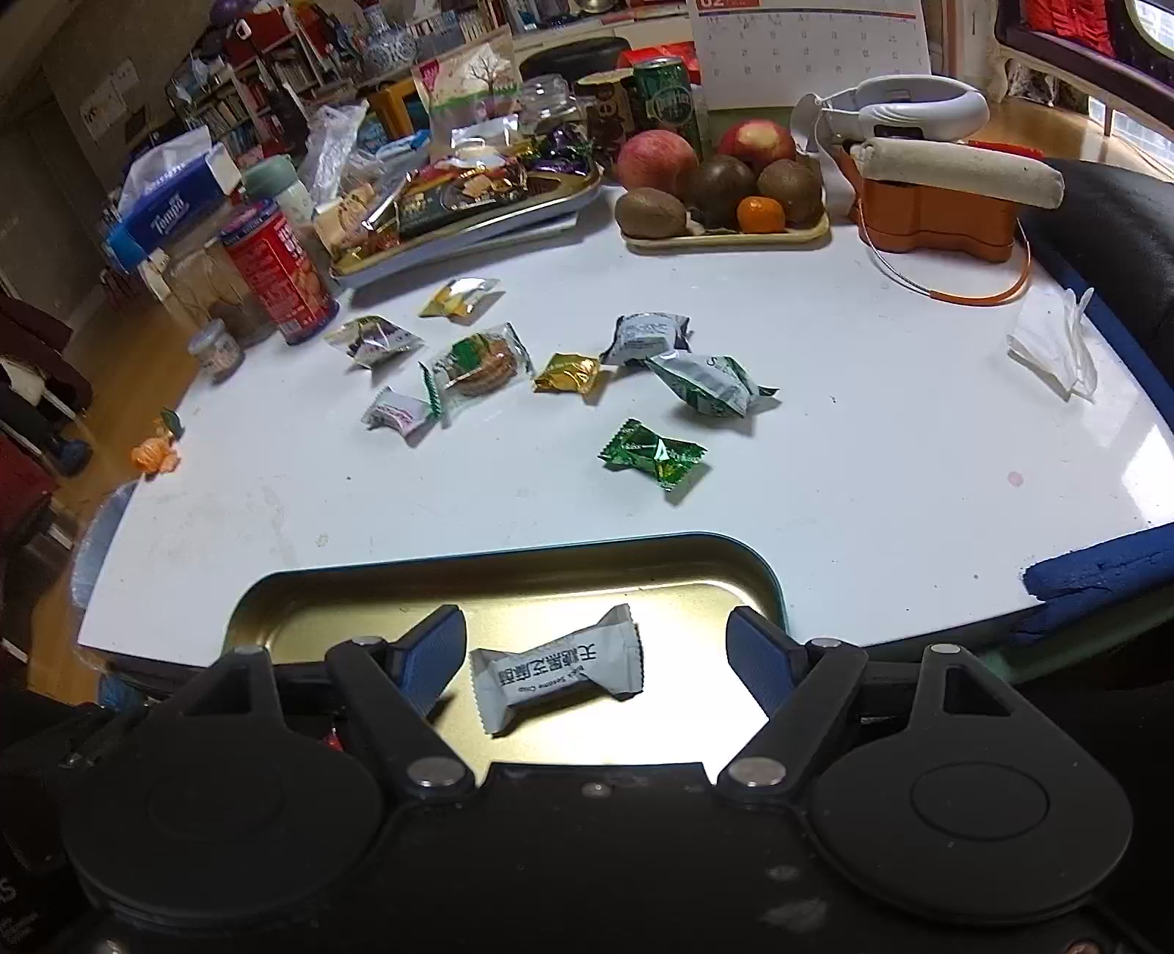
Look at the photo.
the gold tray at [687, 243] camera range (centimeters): 43.6
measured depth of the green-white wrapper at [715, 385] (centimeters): 30.0
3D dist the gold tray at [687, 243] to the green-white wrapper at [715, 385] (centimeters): 20.2
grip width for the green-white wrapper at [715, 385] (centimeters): 3.6
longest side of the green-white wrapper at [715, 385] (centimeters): 5.6
